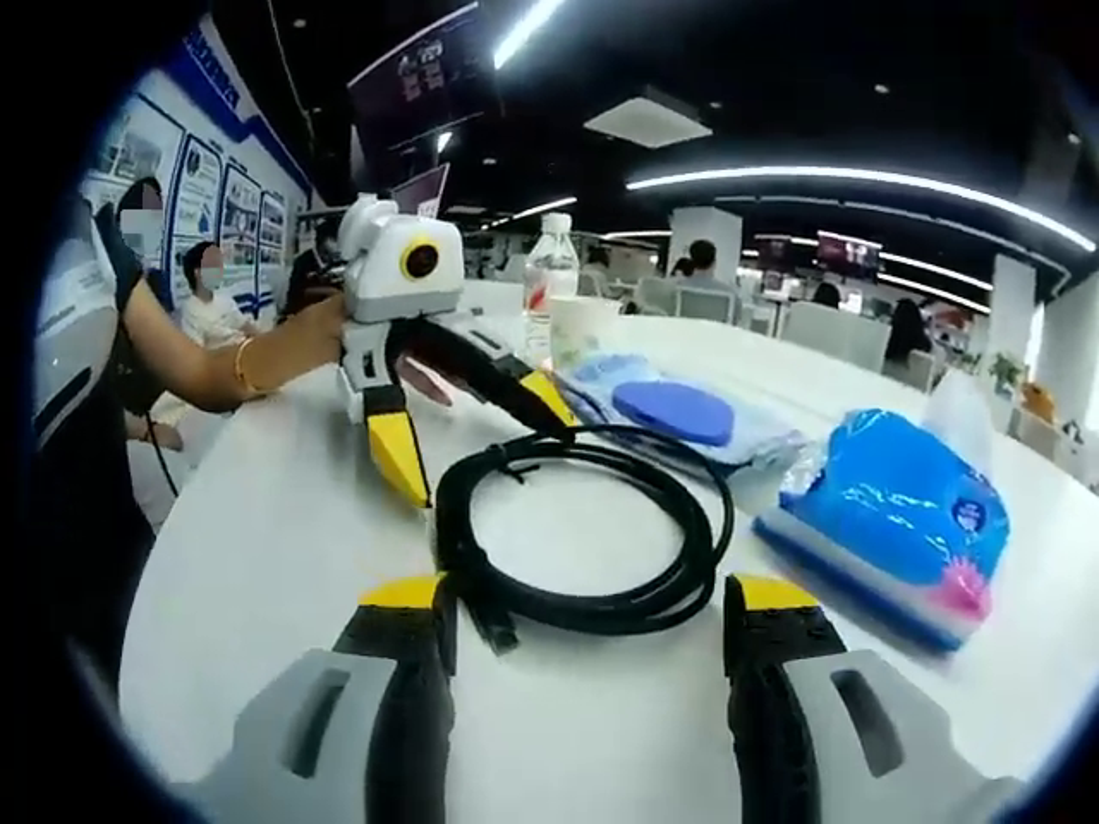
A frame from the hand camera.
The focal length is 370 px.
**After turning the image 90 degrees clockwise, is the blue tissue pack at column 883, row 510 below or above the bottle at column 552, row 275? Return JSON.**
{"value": "below"}

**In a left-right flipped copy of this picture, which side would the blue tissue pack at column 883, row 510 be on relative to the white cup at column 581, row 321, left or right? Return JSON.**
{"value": "left"}

